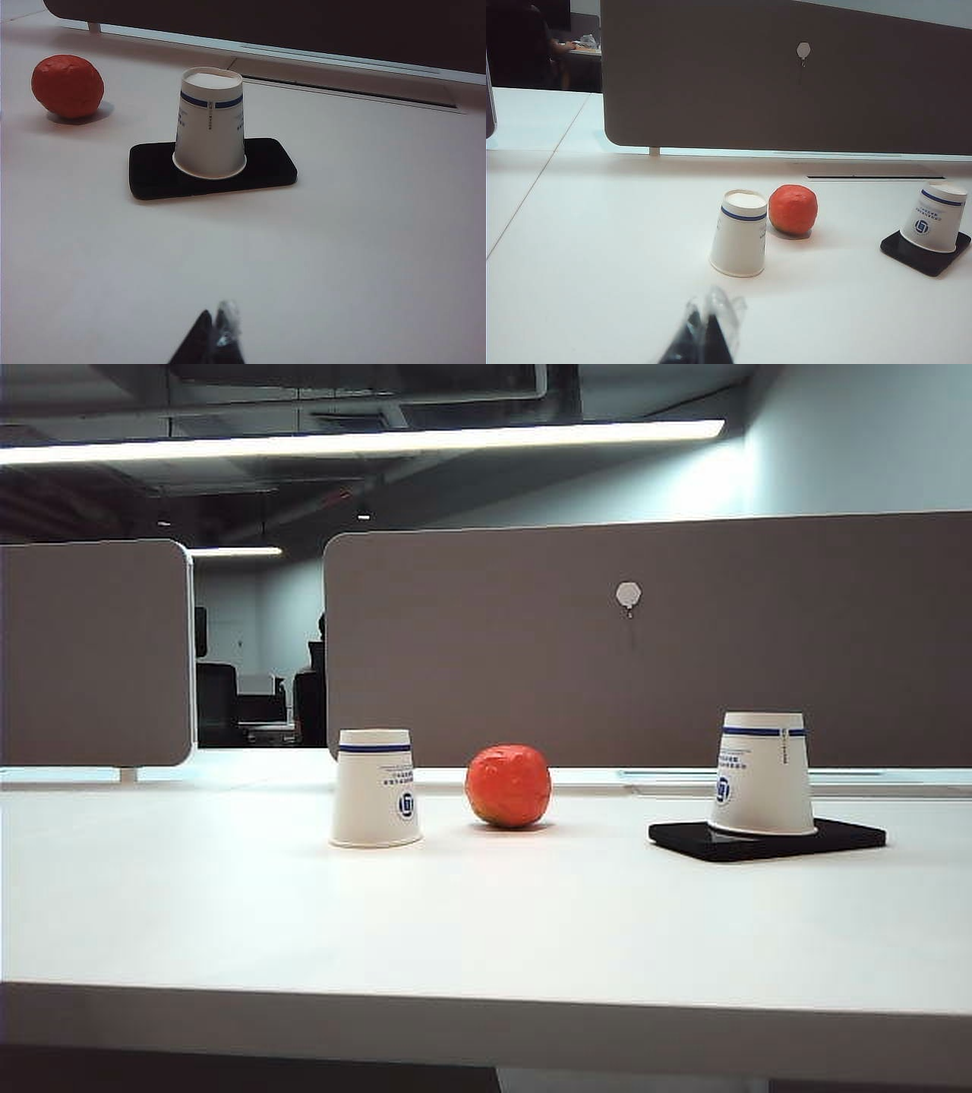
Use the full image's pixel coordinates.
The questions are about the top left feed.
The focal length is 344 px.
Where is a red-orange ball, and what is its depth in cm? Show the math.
Location: (68, 85)
Opposite edges: (67, 54), (67, 122)
Apparent size = 122 - 54 = 68 px
Real size ~ 7.9 cm
Distance from the camera = focal length * real size / apparent size = 344 * 7.9 / 68 = 40.0 cm
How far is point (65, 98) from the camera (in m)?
0.388
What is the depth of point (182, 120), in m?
0.307
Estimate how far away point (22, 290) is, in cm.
23.2
